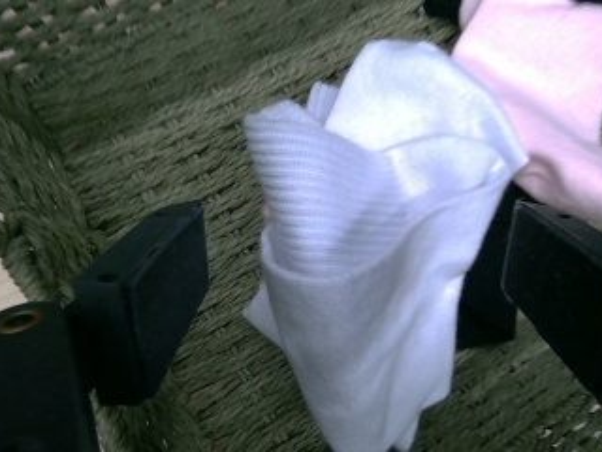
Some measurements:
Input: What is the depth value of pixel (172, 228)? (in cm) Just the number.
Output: 8.9
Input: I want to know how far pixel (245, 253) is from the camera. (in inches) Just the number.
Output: 7.4
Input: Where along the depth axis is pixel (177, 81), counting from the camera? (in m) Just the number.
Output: 0.193
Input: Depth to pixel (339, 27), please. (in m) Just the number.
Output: 0.197
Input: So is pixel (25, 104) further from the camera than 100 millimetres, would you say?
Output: Yes
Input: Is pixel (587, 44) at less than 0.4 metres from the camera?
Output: Yes
